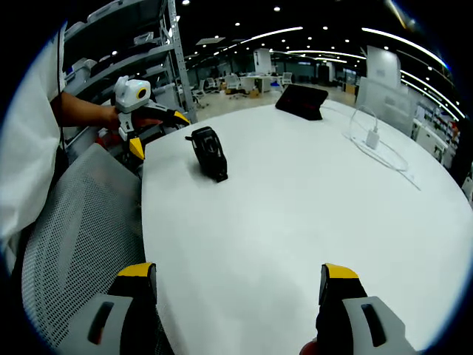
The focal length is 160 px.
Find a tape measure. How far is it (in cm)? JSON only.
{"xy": [208, 151], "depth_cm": 27.1}
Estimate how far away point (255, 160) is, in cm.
32.8
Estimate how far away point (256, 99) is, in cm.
335.5
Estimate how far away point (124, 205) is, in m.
0.258
